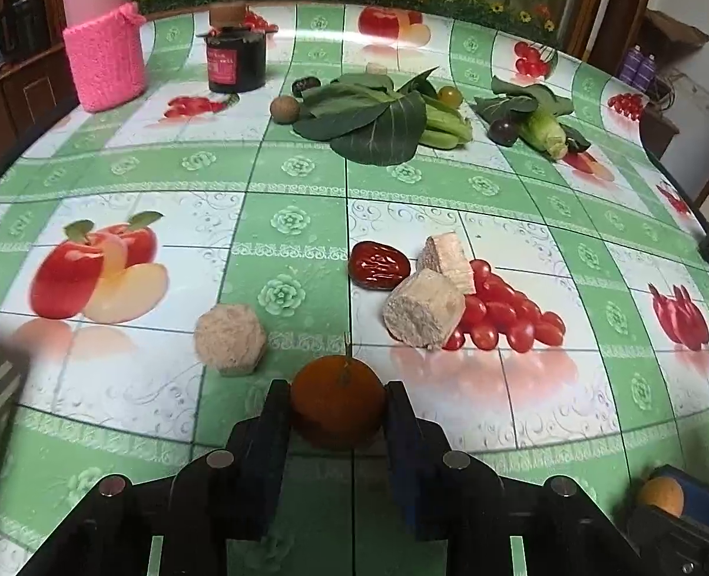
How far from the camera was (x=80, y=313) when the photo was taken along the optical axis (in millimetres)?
136

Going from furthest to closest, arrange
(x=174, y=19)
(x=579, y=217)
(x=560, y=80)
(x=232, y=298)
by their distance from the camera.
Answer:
(x=560, y=80) > (x=174, y=19) > (x=579, y=217) > (x=232, y=298)

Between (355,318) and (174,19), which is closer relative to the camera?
(355,318)

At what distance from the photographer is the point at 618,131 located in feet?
1.365

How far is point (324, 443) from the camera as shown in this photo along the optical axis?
0.105 metres

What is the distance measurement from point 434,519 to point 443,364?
3.38 inches

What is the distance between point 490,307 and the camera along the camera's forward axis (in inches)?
6.68

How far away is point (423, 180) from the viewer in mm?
229

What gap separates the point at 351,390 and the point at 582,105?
546 millimetres

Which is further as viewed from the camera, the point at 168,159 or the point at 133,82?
the point at 133,82

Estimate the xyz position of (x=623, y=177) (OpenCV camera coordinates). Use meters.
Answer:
(0.319, -0.134, 0.327)

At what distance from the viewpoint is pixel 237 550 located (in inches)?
3.61

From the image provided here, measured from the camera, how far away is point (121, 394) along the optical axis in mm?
118

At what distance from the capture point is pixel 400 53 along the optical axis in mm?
382

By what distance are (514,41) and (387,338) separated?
1.506ft

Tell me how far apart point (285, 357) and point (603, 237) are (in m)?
0.248

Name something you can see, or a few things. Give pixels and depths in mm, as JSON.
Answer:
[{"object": "pink knitted-sleeve jar", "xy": [105, 34], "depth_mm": 208}, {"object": "kiwi", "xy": [284, 109], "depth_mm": 246}, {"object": "small orange tangerine", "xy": [337, 400], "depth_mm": 101}, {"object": "dark plum", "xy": [503, 132], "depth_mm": 282}, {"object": "green grape", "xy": [450, 94], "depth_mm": 313}, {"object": "dark jar", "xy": [235, 55], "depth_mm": 263}]

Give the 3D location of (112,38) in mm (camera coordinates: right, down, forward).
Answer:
(-215, -233, 216)
